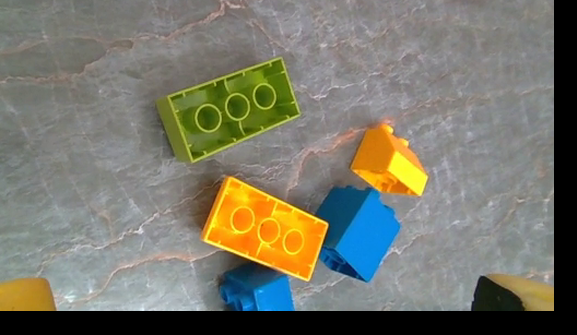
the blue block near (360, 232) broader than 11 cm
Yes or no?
no
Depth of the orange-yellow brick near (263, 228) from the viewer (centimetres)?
21.3 cm
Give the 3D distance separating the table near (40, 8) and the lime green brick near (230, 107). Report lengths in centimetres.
9.5 cm
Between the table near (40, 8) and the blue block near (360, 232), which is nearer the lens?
the table
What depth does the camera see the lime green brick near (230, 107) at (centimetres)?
21.6 cm
